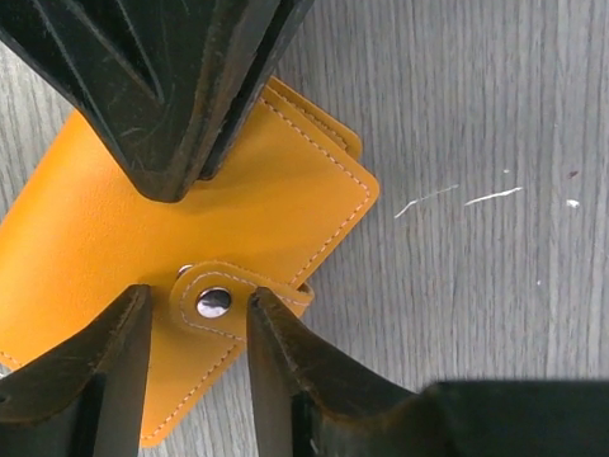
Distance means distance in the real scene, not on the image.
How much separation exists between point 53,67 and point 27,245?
0.055m

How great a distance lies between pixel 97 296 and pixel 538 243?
0.134m

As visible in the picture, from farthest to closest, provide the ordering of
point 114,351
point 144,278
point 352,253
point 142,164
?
point 352,253, point 144,278, point 142,164, point 114,351

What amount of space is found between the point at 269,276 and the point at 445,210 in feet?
0.198

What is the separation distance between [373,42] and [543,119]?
0.056 metres

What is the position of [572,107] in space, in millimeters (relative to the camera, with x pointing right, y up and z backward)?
(76, 35, -173)

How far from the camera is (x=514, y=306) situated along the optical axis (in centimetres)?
18.9

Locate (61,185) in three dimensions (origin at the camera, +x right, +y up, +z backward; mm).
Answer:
(-62, 11, -133)

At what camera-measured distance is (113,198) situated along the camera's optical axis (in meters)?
0.135

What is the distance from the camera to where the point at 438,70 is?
0.162 metres

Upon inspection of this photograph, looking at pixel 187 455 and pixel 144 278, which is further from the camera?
pixel 187 455

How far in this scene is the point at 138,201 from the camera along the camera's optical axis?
0.446 ft

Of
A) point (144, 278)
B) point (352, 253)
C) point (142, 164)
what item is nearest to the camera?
point (142, 164)

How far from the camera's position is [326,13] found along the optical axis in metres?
0.152

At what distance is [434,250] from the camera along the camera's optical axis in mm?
178

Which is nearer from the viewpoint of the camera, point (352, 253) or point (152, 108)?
point (152, 108)

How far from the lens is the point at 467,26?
6.31 inches

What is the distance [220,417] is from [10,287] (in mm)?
83

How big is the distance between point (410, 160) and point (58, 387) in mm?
122

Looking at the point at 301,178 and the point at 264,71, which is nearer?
the point at 264,71

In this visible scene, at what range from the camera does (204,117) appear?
0.313ft

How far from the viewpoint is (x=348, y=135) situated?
159 mm

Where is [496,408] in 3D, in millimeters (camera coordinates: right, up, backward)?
(11, -11, -35)
